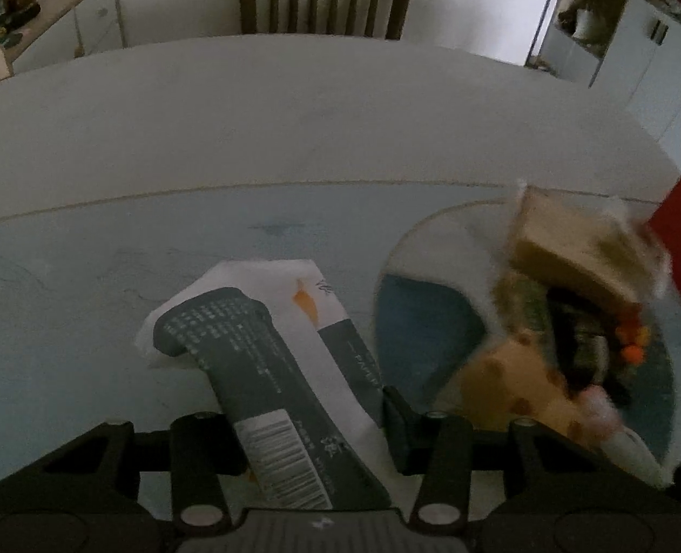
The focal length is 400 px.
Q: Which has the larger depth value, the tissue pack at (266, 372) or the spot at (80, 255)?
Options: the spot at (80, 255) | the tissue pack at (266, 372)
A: the spot at (80, 255)
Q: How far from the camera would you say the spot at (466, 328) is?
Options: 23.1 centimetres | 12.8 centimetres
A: 23.1 centimetres
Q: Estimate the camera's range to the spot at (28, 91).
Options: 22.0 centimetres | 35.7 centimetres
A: 35.7 centimetres
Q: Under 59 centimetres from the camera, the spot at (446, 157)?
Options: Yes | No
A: Yes
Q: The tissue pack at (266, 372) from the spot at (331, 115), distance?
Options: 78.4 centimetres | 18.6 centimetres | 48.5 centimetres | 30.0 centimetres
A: 30.0 centimetres
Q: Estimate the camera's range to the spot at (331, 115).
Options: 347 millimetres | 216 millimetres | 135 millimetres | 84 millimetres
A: 347 millimetres
